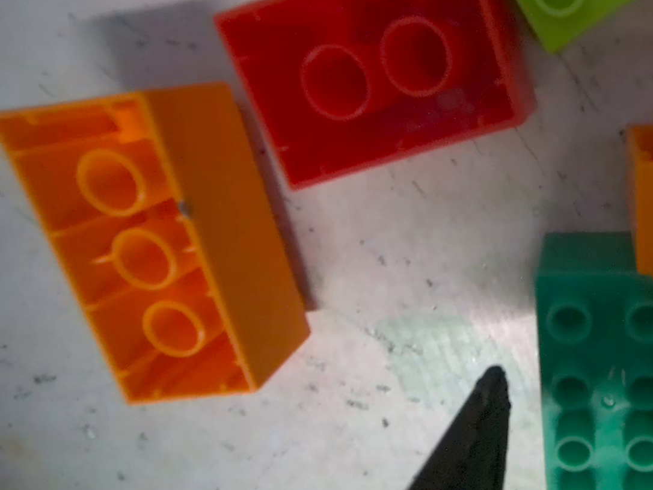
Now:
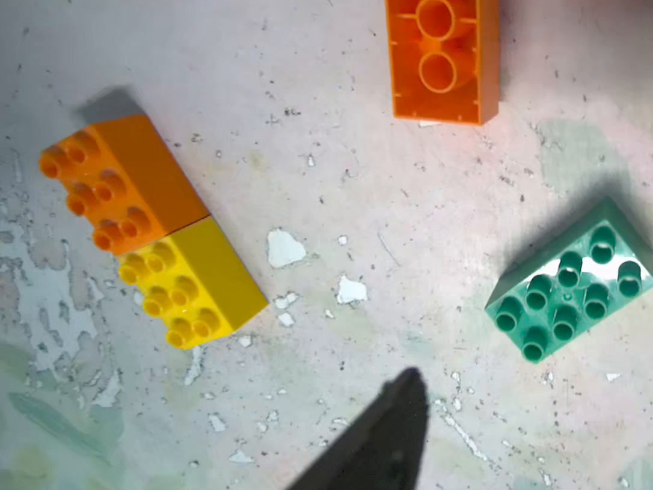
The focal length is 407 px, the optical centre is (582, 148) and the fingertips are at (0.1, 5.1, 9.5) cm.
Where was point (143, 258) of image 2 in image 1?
out of view
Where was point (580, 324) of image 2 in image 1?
out of view
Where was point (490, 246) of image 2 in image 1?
[363, 488]
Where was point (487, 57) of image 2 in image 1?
[248, 285]
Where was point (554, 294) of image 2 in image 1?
out of view
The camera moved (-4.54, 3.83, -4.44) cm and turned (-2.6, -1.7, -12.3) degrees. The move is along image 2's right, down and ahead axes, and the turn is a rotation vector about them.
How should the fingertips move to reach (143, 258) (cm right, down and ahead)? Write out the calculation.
Match in image 1: out of view, so can't triangulate
Estimated depth ≈ 18.0 cm
Right of the camera ≈ -19.5 cm
Down from the camera ≈ 4.5 cm
From the fingertips = (right, down, depth) − fingertips = (-19.5, 4.5, 18.0) − (0.1, 5.1, 9.5) = (-19.6, -0.6, 8.5) cm
Is that point where the fingertips would close? no
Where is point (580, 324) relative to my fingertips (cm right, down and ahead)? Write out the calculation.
Match in image 1: out of view, so can't triangulate
Estimated depth ≈ 15.7 cm
Right of the camera ≈ -0.1 cm
Down from the camera ≈ 6.3 cm
From the fingertips = (right, down, depth) − fingertips = (-0.1, 6.3, 15.7) − (0.1, 5.1, 9.5) = (-0.2, 1.2, 6.2) cm
Is that point where the fingertips would close? no
